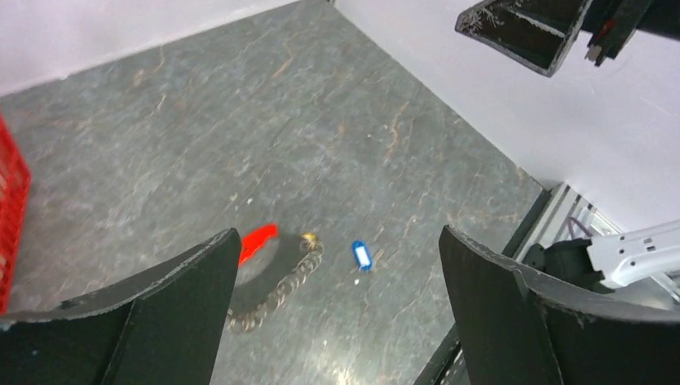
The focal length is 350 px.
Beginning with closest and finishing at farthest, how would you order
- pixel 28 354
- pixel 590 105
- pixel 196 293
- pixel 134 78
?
1. pixel 28 354
2. pixel 196 293
3. pixel 134 78
4. pixel 590 105

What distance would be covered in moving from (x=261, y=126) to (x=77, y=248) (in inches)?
12.65

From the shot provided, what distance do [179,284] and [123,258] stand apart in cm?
43.4

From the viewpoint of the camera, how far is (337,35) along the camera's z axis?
0.81 metres

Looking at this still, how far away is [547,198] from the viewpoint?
737 millimetres

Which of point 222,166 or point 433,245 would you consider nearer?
point 222,166

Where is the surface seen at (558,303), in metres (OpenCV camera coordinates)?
(0.046, 0.023, 0.072)

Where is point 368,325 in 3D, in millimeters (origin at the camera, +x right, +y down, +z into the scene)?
(40, 188, 499)

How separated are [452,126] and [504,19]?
55.1 centimetres

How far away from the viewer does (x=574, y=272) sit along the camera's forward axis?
480mm

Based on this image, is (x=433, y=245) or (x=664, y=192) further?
(x=664, y=192)

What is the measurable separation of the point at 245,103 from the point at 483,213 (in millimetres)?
486

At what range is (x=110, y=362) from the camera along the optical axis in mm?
67

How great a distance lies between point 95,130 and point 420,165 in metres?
0.55

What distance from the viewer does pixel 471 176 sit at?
2.308ft

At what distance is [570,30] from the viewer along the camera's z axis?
19.9 cm

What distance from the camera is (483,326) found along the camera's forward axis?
4.12 inches

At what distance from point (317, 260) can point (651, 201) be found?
66.2 centimetres

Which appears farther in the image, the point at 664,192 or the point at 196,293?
the point at 664,192

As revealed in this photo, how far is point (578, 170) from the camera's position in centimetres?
73.0

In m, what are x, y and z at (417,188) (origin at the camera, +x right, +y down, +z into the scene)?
(0.142, -0.007, 0.647)

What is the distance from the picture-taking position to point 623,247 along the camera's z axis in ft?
1.47

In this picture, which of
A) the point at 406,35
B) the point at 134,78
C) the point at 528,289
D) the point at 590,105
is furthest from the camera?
the point at 406,35
